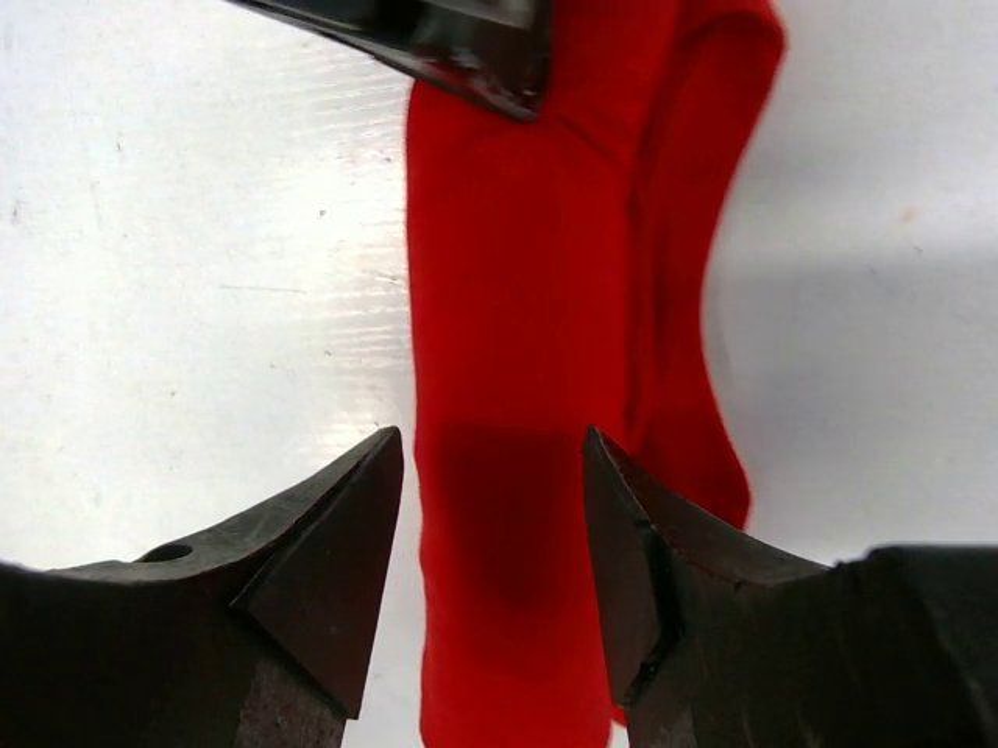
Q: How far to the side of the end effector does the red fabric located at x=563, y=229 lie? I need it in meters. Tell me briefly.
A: 0.016 metres to the right or so.
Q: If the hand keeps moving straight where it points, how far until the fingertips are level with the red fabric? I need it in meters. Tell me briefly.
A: Approx. 0.028 metres.
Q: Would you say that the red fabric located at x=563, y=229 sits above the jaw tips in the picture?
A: Yes.
